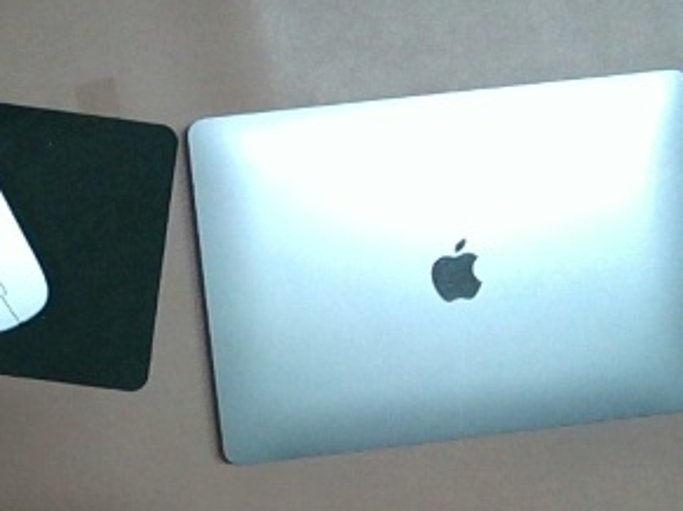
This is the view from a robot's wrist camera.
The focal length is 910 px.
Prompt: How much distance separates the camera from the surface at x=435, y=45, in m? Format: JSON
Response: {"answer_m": 0.572}

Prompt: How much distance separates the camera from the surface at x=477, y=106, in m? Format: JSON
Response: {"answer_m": 0.574}

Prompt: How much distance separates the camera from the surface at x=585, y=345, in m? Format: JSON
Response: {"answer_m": 0.591}

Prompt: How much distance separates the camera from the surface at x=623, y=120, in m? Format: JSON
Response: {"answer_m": 0.591}

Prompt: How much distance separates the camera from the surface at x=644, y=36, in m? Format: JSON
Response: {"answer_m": 0.596}

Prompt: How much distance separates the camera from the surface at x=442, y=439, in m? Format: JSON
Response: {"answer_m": 0.578}

